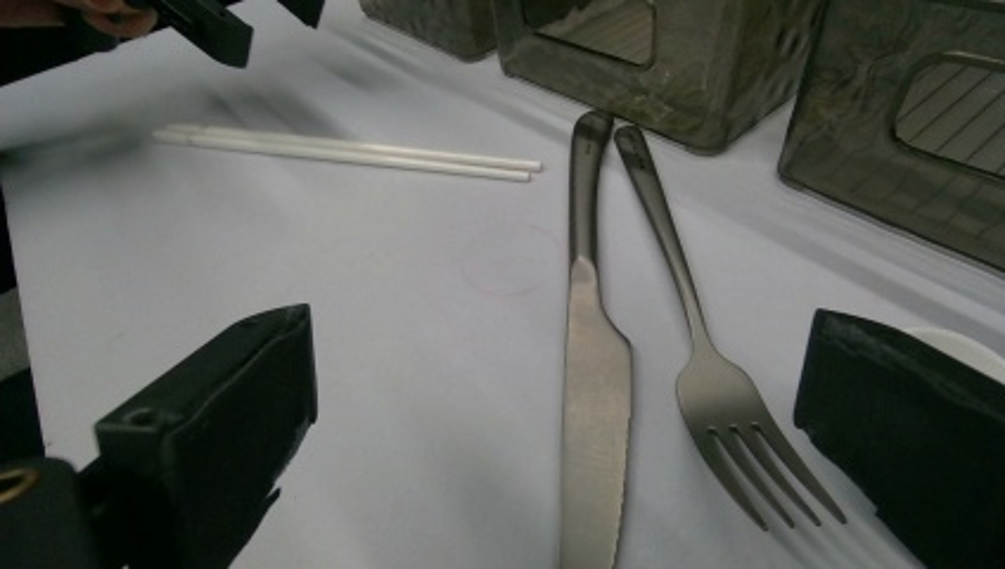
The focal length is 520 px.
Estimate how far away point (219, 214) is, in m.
0.256
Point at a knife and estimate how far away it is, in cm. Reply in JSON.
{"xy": [598, 349], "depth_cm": 16.7}
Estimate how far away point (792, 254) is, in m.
0.182
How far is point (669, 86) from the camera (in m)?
0.218
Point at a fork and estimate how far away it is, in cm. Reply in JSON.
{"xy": [733, 430], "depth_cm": 14.4}
